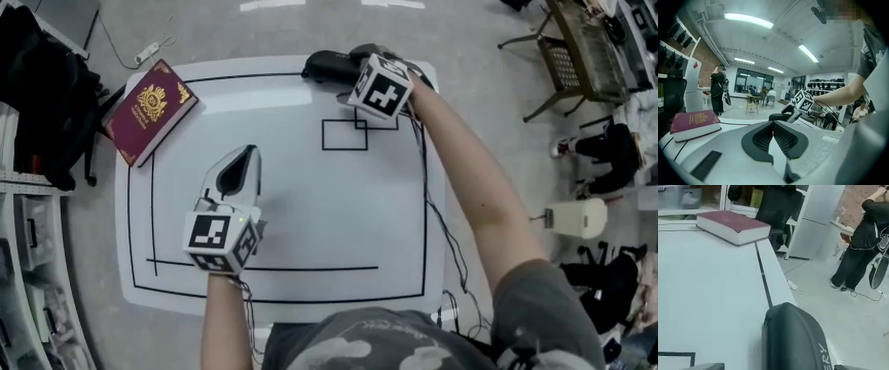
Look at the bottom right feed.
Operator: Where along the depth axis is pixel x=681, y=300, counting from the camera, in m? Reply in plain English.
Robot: 0.18 m.
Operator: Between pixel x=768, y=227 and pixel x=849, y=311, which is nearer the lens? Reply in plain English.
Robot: Pixel x=768, y=227 is closer to the camera.
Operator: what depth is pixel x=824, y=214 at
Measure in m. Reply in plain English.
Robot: Roughly 1.87 m from the viewpoint.
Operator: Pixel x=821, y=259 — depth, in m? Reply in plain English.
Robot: Close to 2.50 m.
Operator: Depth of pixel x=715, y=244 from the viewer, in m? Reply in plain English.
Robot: Estimated at 0.35 m.
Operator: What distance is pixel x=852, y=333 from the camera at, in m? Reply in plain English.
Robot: Roughly 1.22 m from the viewpoint.
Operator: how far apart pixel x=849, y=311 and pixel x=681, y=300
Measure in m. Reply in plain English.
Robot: About 1.78 m, straight-line.
